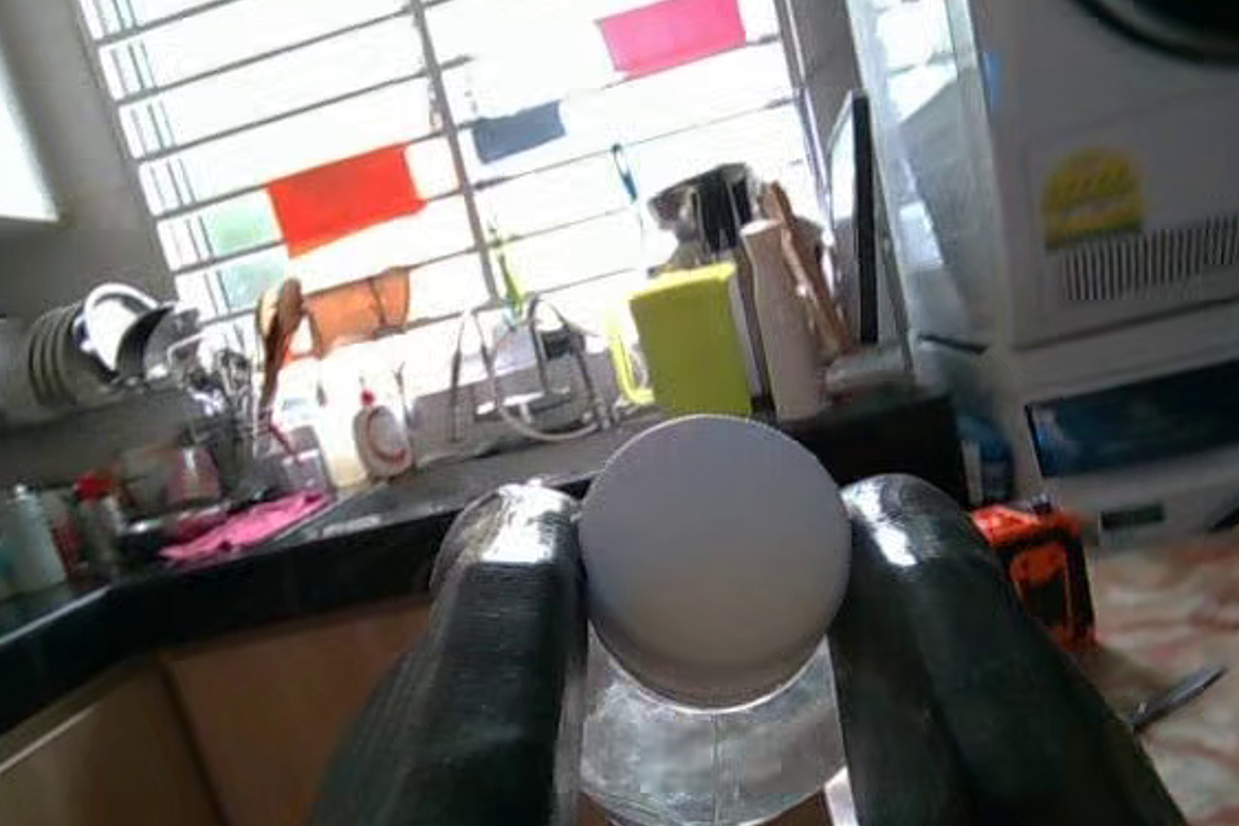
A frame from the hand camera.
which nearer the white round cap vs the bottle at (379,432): The white round cap.
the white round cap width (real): 26 mm.
